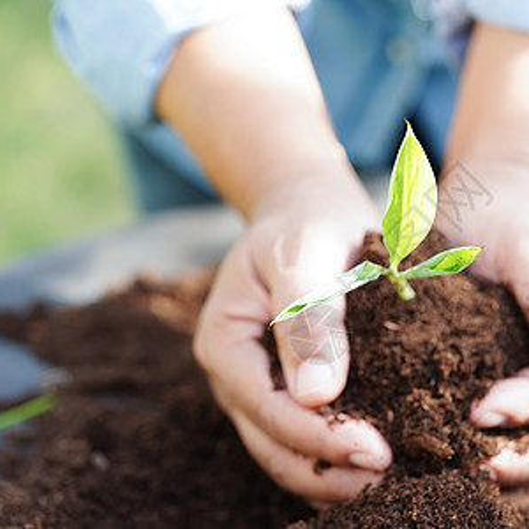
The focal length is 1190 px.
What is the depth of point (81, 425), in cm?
57.2
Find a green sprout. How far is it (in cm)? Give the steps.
Position in the image: (397, 235)
Endpoints: (272, 325), (434, 177)
Apparent size = √((434 − 272)² + (325 − 177)²) = 219 px
Physical size ≈ 8.0 cm
Depth = focal length × physical size ÷ apparent size = 1190 × 8.0 ÷ 219 = 43.5 cm
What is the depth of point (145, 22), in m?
0.571
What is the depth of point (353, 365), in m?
0.468
